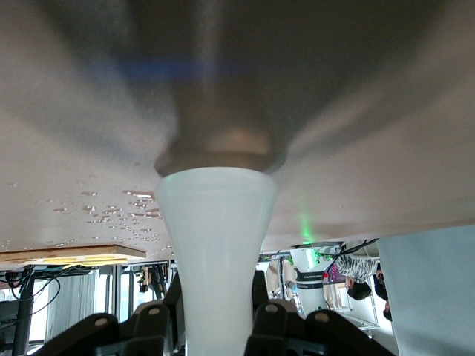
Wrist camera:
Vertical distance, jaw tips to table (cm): 6.2
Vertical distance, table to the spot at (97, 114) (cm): 0.0
